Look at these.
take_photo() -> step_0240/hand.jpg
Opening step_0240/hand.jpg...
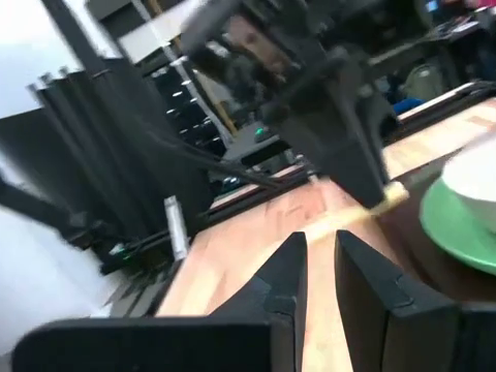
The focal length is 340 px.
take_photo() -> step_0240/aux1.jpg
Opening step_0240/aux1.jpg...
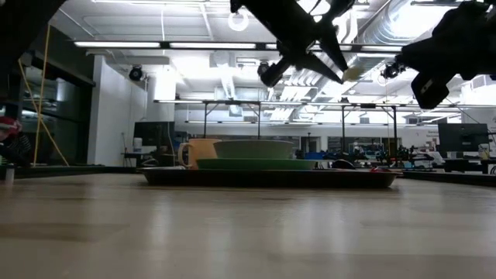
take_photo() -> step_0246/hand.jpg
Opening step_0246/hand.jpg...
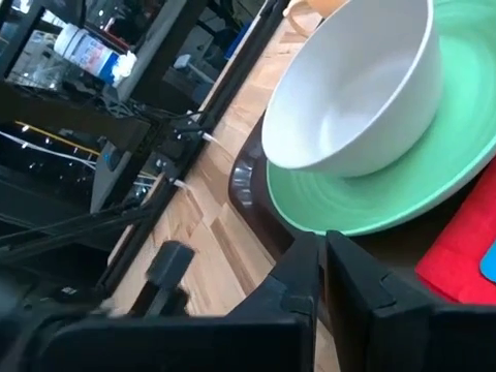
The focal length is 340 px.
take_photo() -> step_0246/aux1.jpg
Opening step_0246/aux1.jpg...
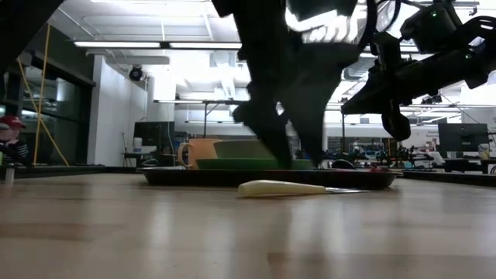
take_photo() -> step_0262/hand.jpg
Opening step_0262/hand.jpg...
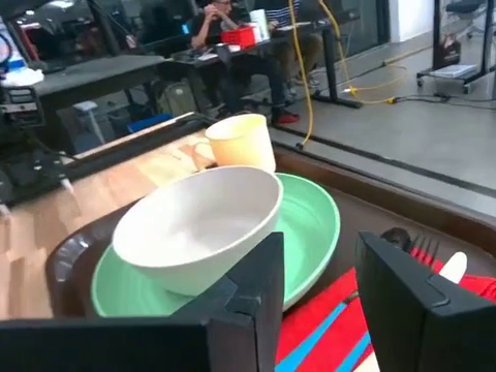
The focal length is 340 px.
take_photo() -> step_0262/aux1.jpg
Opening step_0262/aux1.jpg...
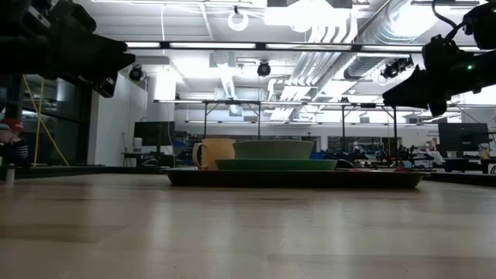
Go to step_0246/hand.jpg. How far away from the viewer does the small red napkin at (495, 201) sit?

Its depth is about 0.18 metres.

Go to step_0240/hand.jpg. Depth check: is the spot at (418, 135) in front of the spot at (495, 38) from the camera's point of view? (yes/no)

Yes

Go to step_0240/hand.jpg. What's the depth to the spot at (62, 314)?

Estimated at 3.38 metres.

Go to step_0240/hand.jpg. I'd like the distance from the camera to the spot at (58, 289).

It's roughly 3.30 metres from the lens.

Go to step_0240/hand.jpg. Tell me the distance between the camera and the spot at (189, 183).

I'd estimate 0.84 metres.

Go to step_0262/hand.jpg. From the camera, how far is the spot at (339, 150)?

Somewhere near 2.40 metres.

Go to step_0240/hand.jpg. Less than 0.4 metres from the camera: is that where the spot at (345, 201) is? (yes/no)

No

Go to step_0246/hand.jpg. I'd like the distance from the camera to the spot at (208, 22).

Roughly 3.46 metres.

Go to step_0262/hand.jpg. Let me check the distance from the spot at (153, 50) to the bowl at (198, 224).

Straight line: 3.35 metres.

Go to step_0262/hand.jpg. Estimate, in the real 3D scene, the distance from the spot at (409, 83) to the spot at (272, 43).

Approximately 1.64 metres.

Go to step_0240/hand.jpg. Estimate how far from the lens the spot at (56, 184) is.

Estimated at 3.05 metres.

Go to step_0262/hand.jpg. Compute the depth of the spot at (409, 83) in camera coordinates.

I'd estimate 3.25 metres.

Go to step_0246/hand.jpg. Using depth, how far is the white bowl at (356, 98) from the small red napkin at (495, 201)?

They're about 0.17 metres apart.

